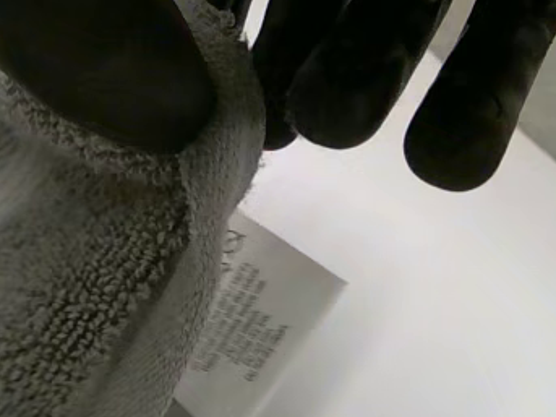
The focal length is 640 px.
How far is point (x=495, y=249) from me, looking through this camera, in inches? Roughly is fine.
17 in, roughly.
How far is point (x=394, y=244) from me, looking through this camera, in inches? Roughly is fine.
14 in, roughly.
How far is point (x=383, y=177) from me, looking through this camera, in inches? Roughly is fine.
16 in, roughly.
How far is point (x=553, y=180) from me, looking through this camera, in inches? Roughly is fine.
22 in, roughly.
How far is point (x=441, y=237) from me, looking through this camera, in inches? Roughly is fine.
16 in, roughly.
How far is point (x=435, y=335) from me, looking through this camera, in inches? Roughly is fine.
13 in, roughly.
